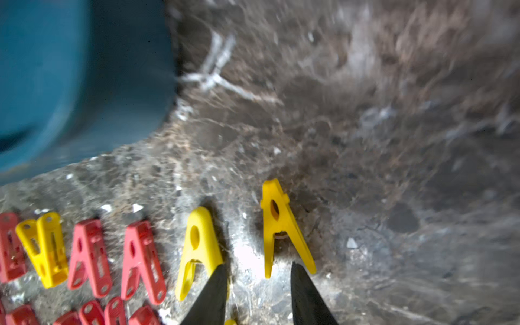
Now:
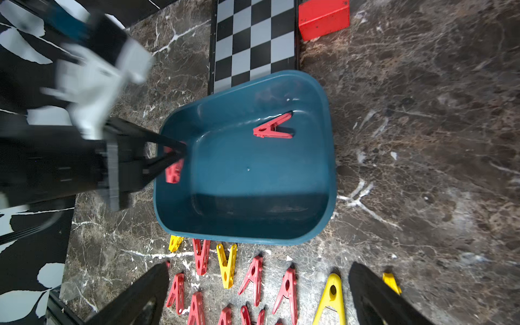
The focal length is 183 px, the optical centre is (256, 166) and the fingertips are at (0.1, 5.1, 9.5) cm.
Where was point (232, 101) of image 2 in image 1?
out of view
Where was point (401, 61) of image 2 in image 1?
out of view
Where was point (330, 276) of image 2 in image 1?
[192, 213]
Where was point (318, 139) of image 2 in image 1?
out of view
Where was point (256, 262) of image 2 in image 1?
[82, 231]
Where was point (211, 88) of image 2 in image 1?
out of view
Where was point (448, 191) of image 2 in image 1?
[340, 14]
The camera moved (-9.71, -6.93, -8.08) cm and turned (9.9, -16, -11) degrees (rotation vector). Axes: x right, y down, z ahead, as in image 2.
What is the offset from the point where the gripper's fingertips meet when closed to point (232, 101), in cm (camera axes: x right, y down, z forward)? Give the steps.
Same point in image 1: out of view, so can't triangulate
Depth ≈ 23.8 cm
Right of the camera ≈ -3.1 cm
Down from the camera ≈ -7.9 cm
Offset = (right, down, depth) − fingertips = (-3.1, -7.9, 23.8) − (0.1, 5.1, 9.5) = (-3.2, -13.0, 14.3) cm
Between the fingers? no
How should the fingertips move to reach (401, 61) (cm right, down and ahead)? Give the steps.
Same point in image 1: out of view, so can't triangulate
Depth ≈ 20.2 cm
Right of the camera ≈ 16.0 cm
Down from the camera ≈ -10.9 cm
Offset = (right, down, depth) − fingertips = (16.0, -10.9, 20.2) − (0.1, 5.1, 9.5) = (15.9, -16.0, 10.7) cm
Between the fingers? no
